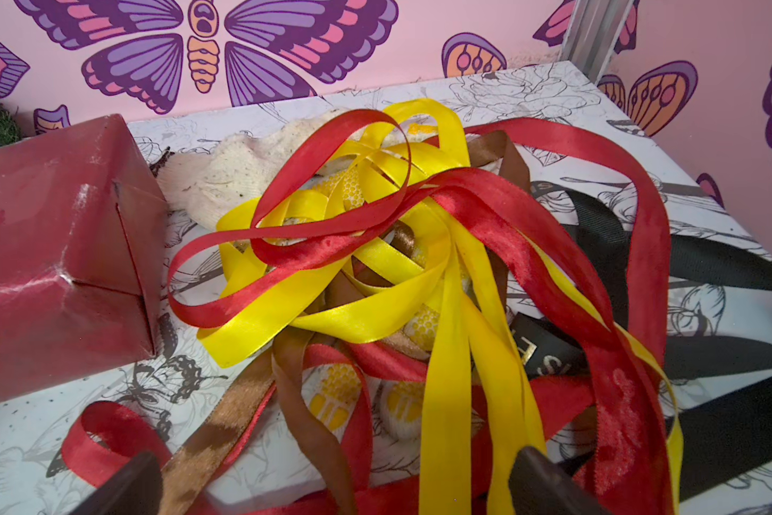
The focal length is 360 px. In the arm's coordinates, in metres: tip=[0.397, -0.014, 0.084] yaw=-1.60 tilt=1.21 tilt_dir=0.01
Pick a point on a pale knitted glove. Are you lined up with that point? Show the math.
Pale knitted glove: at (230, 174)
Spot straight below the gripper: (349, 511)
Offset right in the picture ≈ -0.092 m
Offset up in the picture ≈ 0.218 m
Picture right, in the arm's axes = (cos(yaw), sin(yaw)) = (cos(-1.60), sin(-1.60)) = (-0.029, -1.000)
Picture up, in the arm's axes = (-sin(yaw), cos(yaw)) = (1.000, -0.029)
Move = offset right × picture right + offset up × picture up = -0.092 × (-0.029, -1.000) + 0.218 × (1.000, -0.029) = (0.221, 0.086) m
Target = tip + move = (0.397, -0.014) + (0.221, 0.086) = (0.618, 0.072) m
Length of the move = √(0.221² + 0.086²) = 0.237 m
Lined up (within 0.02 m)? 0.237 ≥ 0.02, so no
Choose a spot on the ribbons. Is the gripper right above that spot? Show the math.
Ribbons: at (362, 263)
Spot straight below the gripper: (349, 511)
Offset right in the picture ≈ 0.009 m
Offset up in the picture ≈ 0.122 m
Picture right, in the arm's axes = (cos(yaw), sin(yaw)) = (cos(-1.60), sin(-1.60)) = (-0.029, -1.000)
Picture up, in the arm's axes = (-sin(yaw), cos(yaw)) = (1.000, -0.029)
Move = offset right × picture right + offset up × picture up = 0.009 × (-0.029, -1.000) + 0.122 × (1.000, -0.029) = (0.122, -0.013) m
Target = tip + move = (0.397, -0.014) + (0.122, -0.013) = (0.519, -0.027) m
Length of the move = √(0.122² + (-0.013)²) = 0.123 m
Lined up (within 0.02 m)? 0.123 ≥ 0.02, so no
